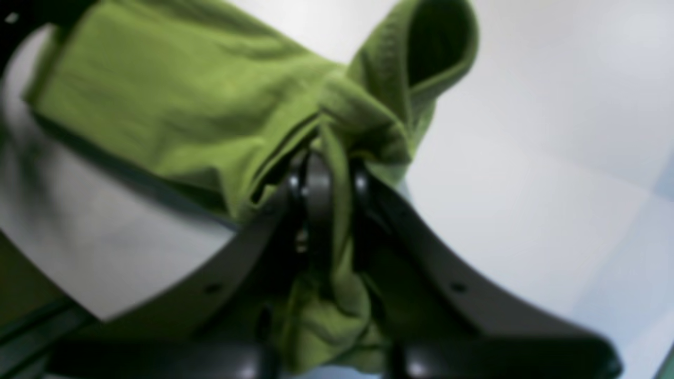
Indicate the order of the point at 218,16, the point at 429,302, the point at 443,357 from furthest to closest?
the point at 218,16
the point at 429,302
the point at 443,357

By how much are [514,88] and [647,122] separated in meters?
0.133

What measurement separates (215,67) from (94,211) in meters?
0.142

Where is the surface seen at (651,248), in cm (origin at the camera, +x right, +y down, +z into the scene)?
(28.8, 5.4, 26.0)

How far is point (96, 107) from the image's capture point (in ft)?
0.609

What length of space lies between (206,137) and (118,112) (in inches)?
2.28

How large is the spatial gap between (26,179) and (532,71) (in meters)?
0.407

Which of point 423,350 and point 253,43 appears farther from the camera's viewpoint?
point 253,43

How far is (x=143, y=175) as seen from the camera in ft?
0.706

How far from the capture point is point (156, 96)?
18.5 centimetres

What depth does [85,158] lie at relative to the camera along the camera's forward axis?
21.1cm

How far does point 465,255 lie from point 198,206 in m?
0.219

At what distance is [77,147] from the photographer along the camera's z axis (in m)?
0.211

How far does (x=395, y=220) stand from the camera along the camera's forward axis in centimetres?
8.1

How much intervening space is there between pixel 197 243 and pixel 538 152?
290mm

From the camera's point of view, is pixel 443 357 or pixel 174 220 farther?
pixel 174 220

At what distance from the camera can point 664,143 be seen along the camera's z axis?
0.844ft

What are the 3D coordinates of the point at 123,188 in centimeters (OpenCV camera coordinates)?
(-16.1, -0.1, 21.5)

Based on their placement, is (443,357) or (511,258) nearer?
(443,357)

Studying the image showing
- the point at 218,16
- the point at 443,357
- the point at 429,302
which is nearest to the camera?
the point at 443,357

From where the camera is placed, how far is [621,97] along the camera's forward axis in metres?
0.251

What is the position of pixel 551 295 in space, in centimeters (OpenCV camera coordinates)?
(18.8, 9.3, 25.2)

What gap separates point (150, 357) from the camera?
1.46 inches
